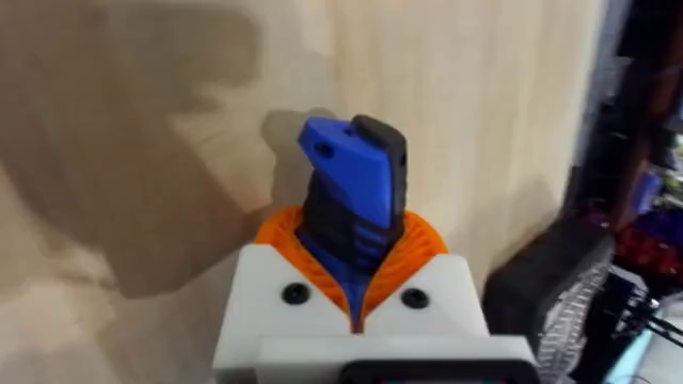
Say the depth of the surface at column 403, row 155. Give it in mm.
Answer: 160
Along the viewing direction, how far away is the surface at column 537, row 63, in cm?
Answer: 31.2
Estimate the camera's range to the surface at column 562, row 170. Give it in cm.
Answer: 42.7
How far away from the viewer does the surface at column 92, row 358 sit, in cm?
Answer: 16.4
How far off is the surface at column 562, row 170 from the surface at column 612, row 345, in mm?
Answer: 1716
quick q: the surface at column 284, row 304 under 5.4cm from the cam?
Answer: No.
